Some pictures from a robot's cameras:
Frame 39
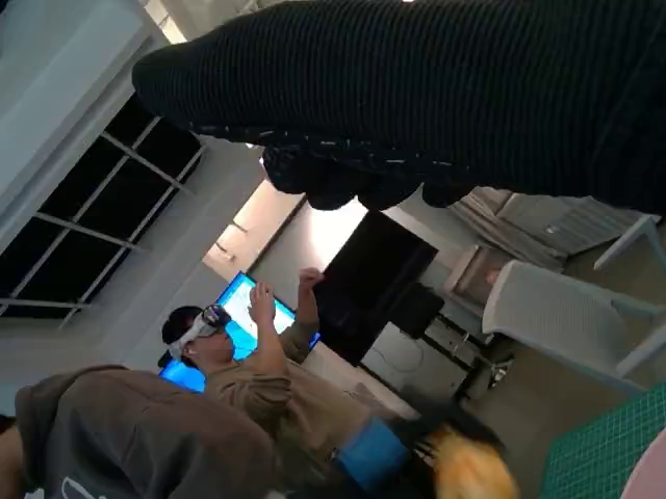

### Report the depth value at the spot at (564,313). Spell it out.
one thousand forty millimetres

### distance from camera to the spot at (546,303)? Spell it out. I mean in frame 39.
one thousand seventy millimetres

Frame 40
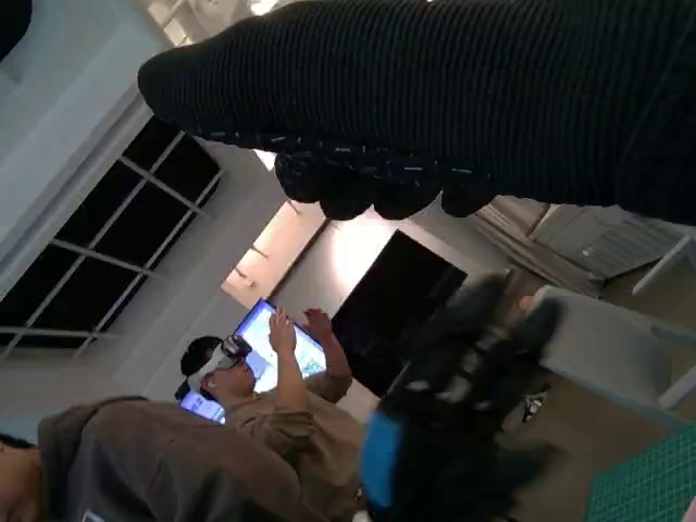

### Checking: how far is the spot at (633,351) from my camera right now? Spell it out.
one thousand nineteen millimetres

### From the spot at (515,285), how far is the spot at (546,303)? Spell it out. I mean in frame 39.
ninety-one millimetres

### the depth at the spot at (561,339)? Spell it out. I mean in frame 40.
one thousand seven millimetres

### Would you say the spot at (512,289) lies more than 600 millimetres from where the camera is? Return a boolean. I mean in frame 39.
true

